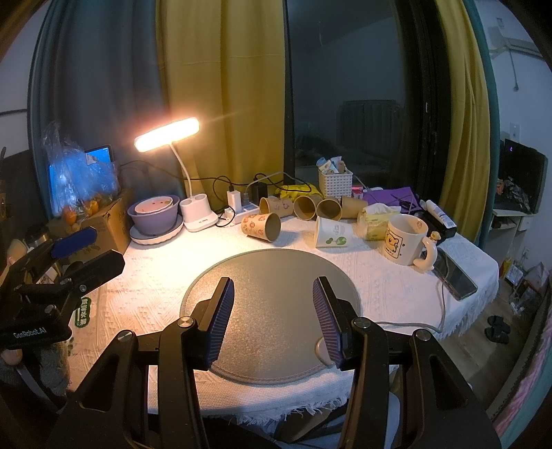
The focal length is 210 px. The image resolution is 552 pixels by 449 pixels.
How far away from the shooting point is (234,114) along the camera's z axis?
0.544m

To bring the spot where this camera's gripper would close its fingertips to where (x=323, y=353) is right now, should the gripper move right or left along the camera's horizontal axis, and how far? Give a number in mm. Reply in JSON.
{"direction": "right", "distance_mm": 68}

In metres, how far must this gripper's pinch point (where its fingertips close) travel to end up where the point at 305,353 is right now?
0.196

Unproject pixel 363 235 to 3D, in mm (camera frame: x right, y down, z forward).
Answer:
(230, 25, 507)

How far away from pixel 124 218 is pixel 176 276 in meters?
0.276

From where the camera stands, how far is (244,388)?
0.213 m

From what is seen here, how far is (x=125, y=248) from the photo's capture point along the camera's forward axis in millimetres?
494

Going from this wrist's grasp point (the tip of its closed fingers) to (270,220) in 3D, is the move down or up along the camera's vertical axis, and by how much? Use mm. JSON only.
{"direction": "up", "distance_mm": 50}

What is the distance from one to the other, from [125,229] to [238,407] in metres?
0.543

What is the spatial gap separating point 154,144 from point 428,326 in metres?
0.657

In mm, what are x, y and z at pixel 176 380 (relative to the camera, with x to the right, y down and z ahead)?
(-29, 47, 46)

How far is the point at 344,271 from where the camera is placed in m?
0.413

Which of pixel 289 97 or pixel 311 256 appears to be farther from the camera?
pixel 289 97

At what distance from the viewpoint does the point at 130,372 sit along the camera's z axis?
4.6cm

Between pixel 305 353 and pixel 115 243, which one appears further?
pixel 115 243

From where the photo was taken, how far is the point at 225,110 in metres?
0.554

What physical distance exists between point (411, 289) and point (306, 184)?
47.1 cm

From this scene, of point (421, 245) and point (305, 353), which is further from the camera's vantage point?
point (421, 245)

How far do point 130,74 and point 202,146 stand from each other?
1.192 feet

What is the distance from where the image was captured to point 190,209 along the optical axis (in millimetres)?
607

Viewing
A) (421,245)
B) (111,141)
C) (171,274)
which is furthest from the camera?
(111,141)

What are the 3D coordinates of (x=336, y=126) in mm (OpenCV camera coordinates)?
(284, -443, 850)

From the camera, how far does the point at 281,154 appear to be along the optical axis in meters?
0.653

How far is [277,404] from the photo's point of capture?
0.197 m

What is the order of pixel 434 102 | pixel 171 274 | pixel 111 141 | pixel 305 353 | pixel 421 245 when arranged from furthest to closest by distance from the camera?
pixel 434 102 > pixel 111 141 > pixel 171 274 > pixel 421 245 > pixel 305 353

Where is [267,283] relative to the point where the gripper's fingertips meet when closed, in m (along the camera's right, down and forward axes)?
(-0.013, 0.073, 0.266)

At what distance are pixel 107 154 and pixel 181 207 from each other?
12.84 inches
